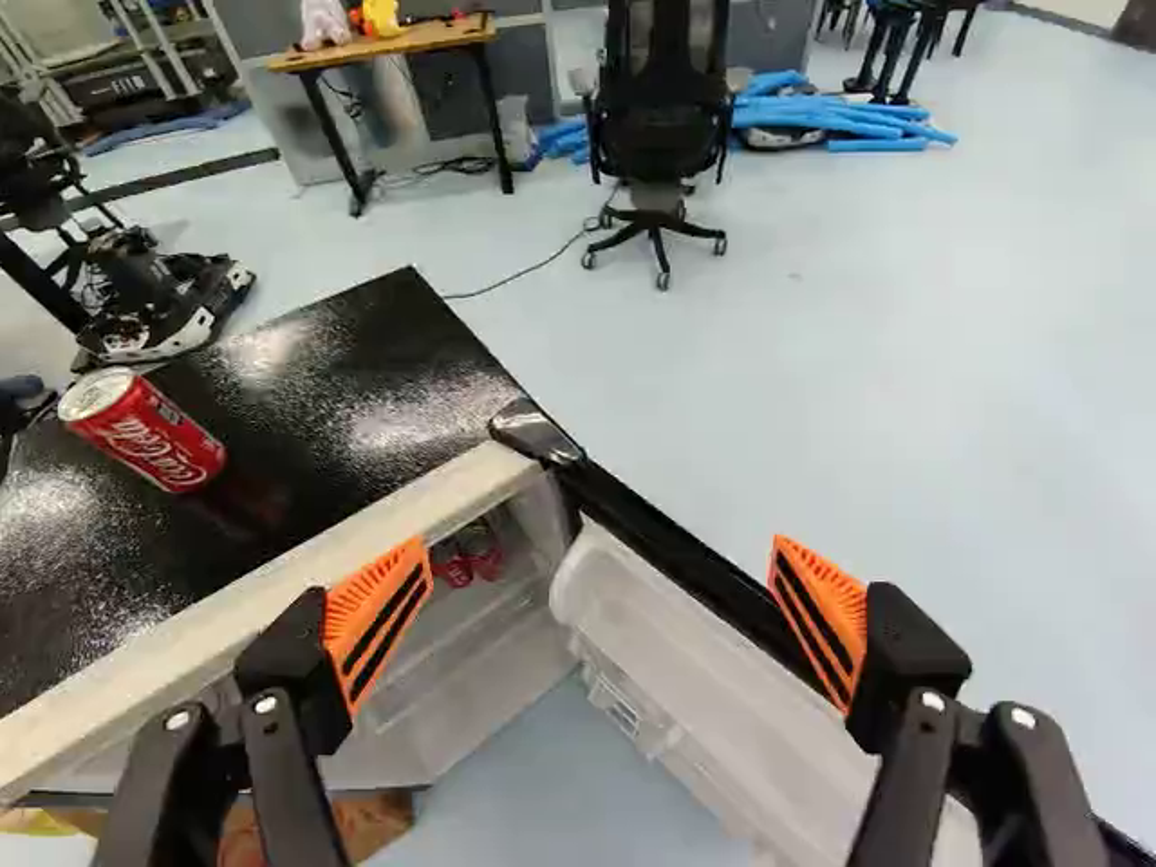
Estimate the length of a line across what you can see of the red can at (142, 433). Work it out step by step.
Real span: about 6.0 cm
Edges: (122, 462), (168, 397)
Span in the image = sqrt((168 - 122)^2 + (462 - 397)^2) = 80 px
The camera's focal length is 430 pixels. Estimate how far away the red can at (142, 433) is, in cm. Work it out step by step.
Distance from the camera = focal length * real span / span in the image = 430 * 6.0 / 80 = 32.2 cm
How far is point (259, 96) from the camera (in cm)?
232.8
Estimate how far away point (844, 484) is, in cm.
124.9
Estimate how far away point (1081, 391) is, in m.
1.40
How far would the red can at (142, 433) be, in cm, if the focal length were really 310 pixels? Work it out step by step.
Distance from the camera = focal length * real span / span in the image = 310 * 6.0 / 80 = 23.2 cm
